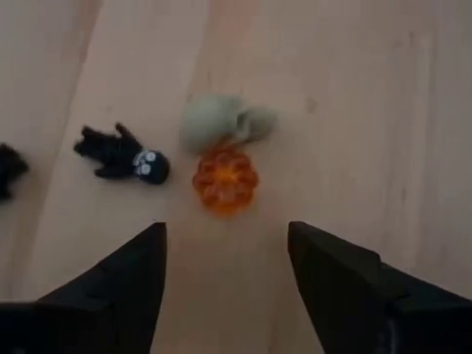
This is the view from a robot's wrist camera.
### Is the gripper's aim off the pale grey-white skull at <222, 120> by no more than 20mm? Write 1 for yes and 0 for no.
0

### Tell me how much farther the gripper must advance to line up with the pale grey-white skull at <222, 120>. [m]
Around 0.016m

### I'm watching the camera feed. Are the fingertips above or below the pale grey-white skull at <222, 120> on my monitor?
Below

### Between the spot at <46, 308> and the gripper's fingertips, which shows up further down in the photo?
The spot at <46, 308>

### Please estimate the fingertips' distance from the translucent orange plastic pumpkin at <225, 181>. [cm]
Around 2.0cm

